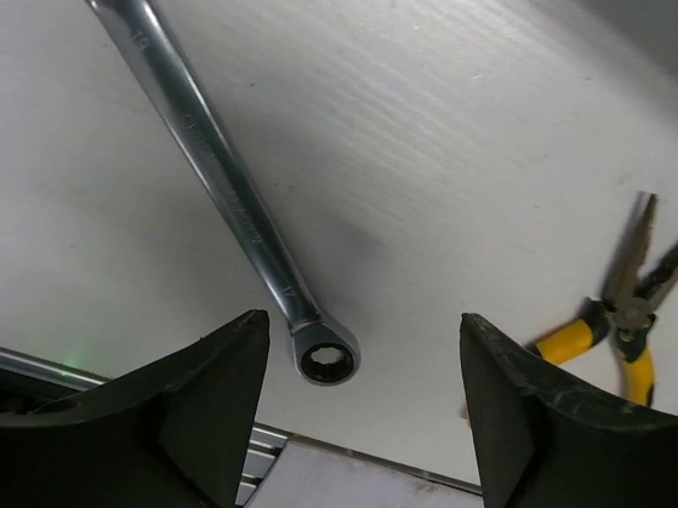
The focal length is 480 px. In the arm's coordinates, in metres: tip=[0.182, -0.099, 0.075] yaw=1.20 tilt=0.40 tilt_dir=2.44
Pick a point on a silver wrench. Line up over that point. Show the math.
Silver wrench: pixel (119, 0)
Spot straight below the gripper: (347, 234)
Gap right in the image ≈ -0.072 m
Gap up in the image ≈ 0.090 m
Image right, in the arm's axes = (cos(yaw), sin(yaw)) = (cos(1.20), sin(1.20)) = (0.362, 0.932)
Image up, in the arm's axes = (-sin(yaw), cos(yaw)) = (-0.932, 0.362)
Move = gap right * image right + gap up * image up = -0.072 * (0.362, 0.932) + 0.090 * (-0.932, 0.362) = (-0.110, -0.035) m
New position = tip + move = (0.182, -0.099) + (-0.110, -0.035) = (0.072, -0.134) m
Length of the move = sqrt((-0.110)^2 + (-0.035)^2) = 0.115 m
Lined up before moving (within 0.02 m)? 0.115 >= 0.02, so no
